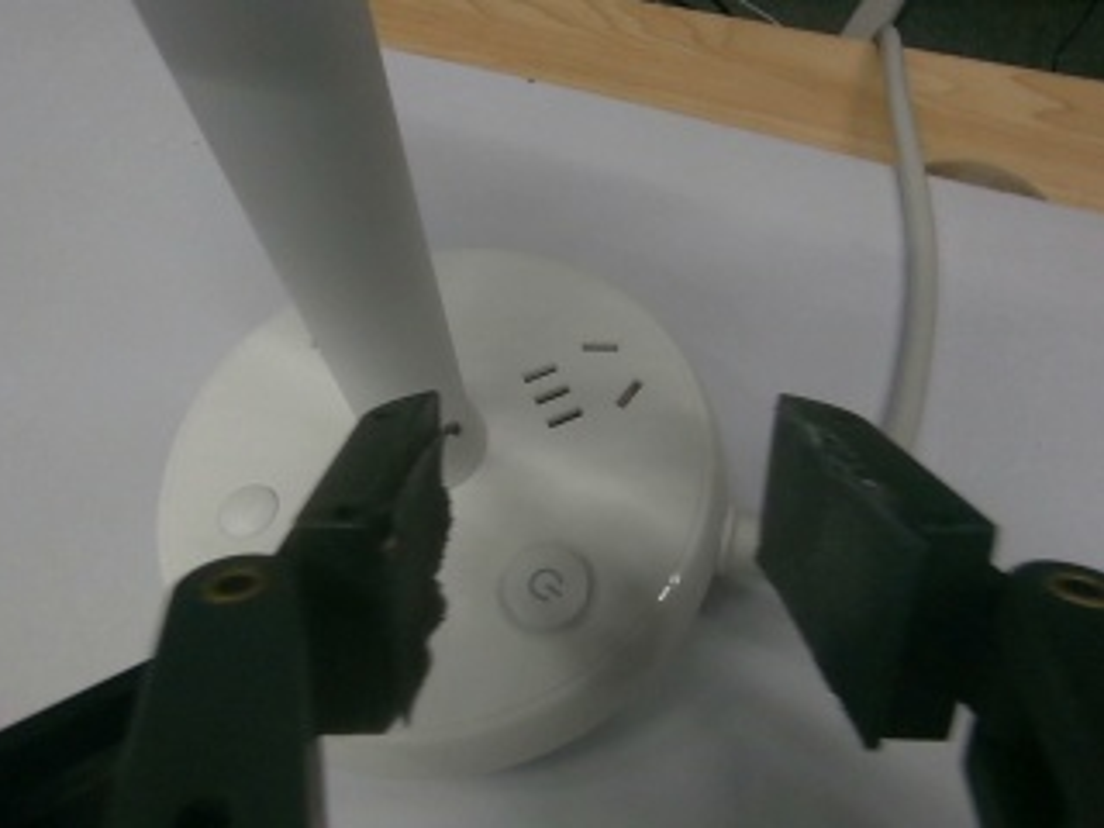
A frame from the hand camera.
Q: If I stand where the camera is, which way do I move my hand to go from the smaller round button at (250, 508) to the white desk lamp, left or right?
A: right
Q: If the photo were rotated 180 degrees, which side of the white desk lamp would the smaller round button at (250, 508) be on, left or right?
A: right
